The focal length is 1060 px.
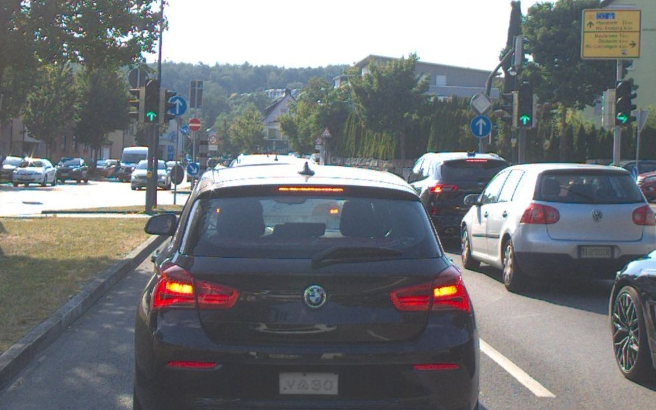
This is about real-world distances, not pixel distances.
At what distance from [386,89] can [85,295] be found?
54.3 metres

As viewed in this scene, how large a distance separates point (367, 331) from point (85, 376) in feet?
10.0

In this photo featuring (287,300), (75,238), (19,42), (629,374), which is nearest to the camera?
(287,300)

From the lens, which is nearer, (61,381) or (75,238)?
(61,381)

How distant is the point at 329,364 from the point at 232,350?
0.45 metres

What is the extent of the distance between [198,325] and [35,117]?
72.6 meters

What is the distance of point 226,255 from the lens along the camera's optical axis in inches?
194

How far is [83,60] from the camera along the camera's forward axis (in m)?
17.5

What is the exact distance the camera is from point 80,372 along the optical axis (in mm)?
7410

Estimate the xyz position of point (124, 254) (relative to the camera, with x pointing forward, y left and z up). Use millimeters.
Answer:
(15243, 2935, -675)

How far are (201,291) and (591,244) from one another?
7.17 meters

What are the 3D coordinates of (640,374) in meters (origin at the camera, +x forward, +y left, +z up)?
(7.64, -2.18, -1.12)

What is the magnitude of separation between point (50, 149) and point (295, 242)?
2910 inches

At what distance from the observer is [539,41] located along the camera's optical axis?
53884mm

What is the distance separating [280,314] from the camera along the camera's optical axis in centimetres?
489

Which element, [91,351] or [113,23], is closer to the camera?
[91,351]

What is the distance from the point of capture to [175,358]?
4866 millimetres

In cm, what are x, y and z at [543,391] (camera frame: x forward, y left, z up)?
(720, -142, -117)

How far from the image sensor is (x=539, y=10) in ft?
183

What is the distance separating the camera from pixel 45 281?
1163 cm

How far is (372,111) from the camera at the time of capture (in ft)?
203

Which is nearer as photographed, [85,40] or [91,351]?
[91,351]

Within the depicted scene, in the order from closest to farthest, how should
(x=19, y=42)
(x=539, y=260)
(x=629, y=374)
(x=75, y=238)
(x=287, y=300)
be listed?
1. (x=287, y=300)
2. (x=629, y=374)
3. (x=539, y=260)
4. (x=19, y=42)
5. (x=75, y=238)
